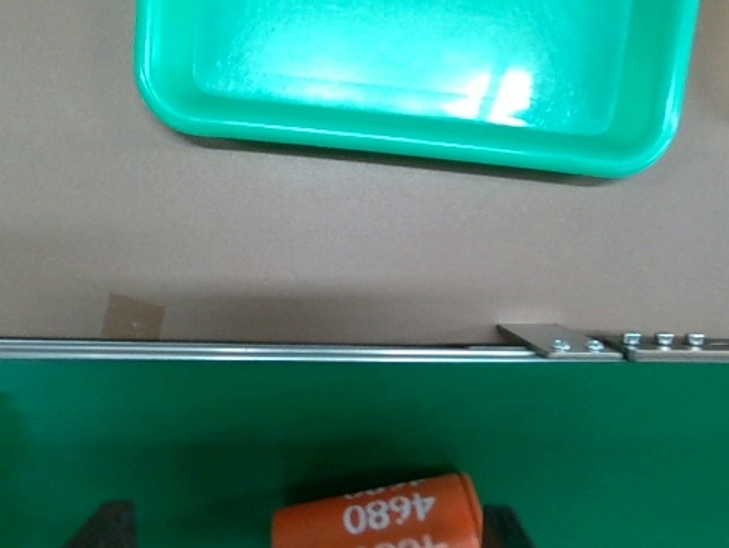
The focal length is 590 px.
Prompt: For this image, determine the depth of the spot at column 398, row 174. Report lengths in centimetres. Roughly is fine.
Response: 30 centimetres

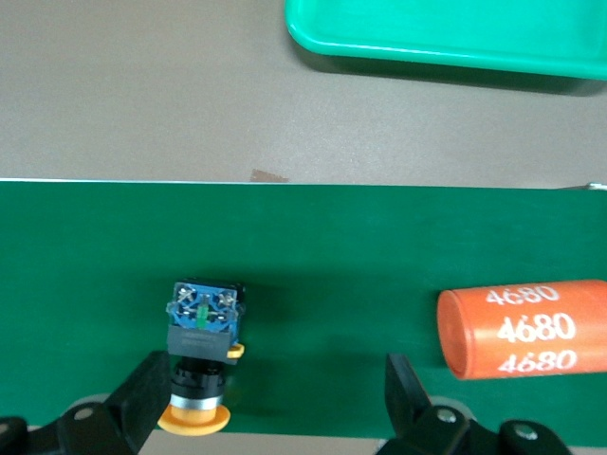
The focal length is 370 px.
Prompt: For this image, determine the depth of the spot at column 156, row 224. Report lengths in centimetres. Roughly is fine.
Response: 21 centimetres

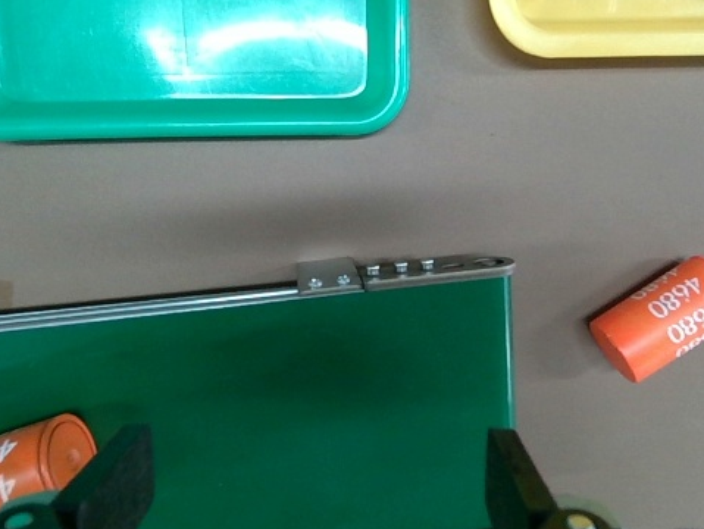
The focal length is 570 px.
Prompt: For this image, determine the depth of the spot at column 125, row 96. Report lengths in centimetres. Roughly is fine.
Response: 33 centimetres

